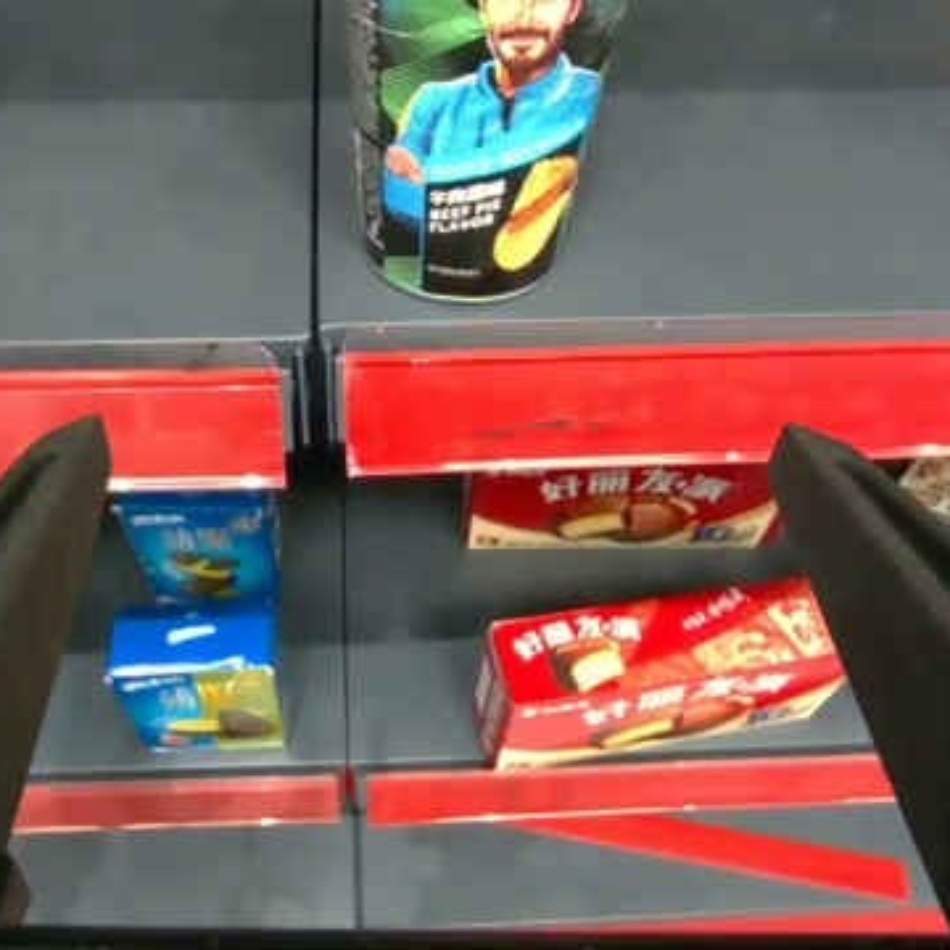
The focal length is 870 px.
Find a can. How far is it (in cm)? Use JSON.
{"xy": [478, 69], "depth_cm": 23.9}
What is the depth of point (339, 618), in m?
0.674
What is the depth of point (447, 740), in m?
0.616
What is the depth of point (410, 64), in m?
0.240
